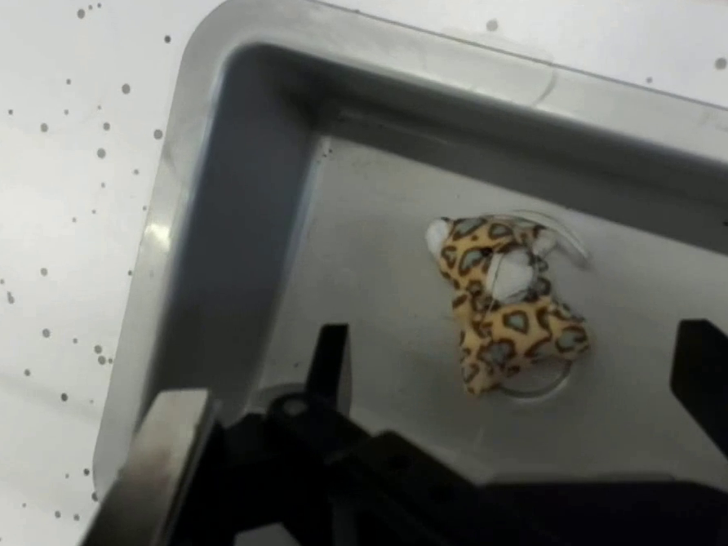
Between the point at <225, 378> and the point at <92, 460>, the nearer to the camera turns out to be the point at <92, 460>.
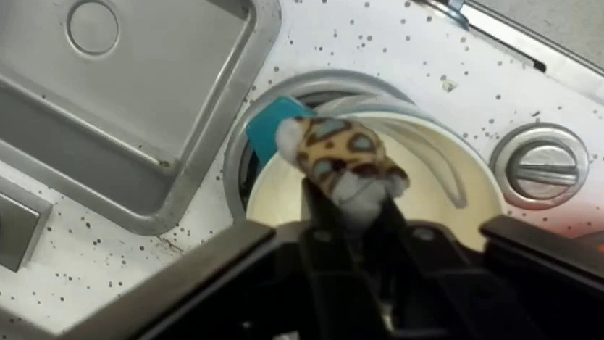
Between the point at <408, 1> and the point at <59, 36>, the nearer to the camera turns out to be the point at <408, 1>.
